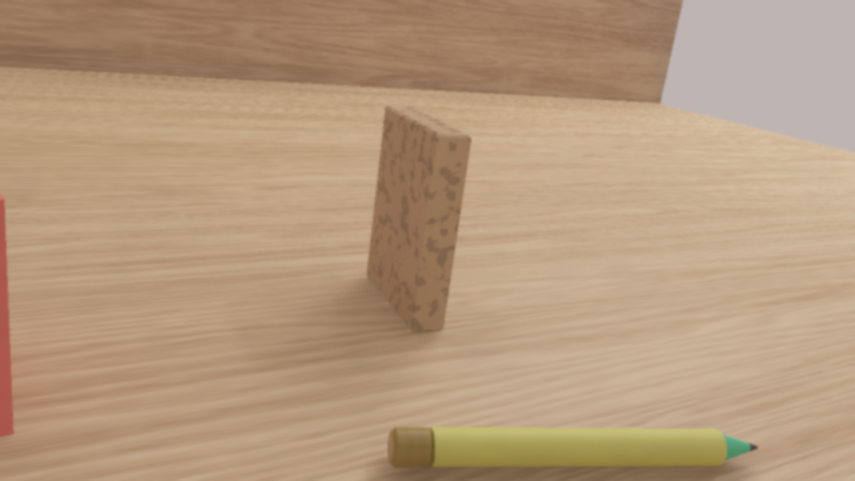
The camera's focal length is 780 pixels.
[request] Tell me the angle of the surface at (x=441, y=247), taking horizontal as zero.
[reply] 90 degrees
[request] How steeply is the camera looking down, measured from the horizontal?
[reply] 18 degrees
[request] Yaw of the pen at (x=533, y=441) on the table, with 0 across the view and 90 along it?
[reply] 11 degrees
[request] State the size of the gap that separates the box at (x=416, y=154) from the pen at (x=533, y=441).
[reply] 7cm
